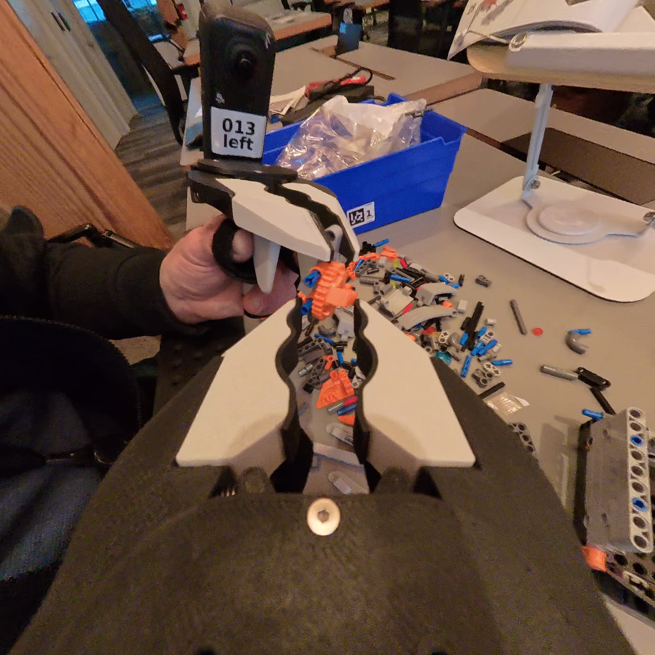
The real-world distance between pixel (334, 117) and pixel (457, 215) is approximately 23.4 cm.
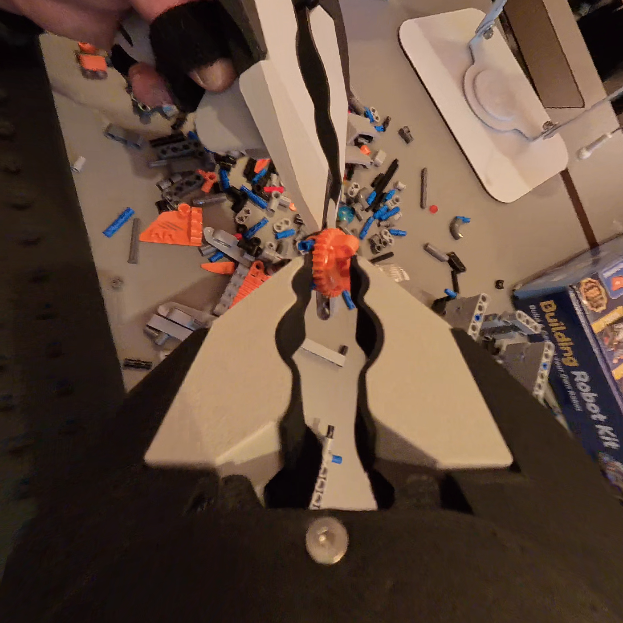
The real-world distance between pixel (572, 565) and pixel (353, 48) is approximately 41.4 cm.
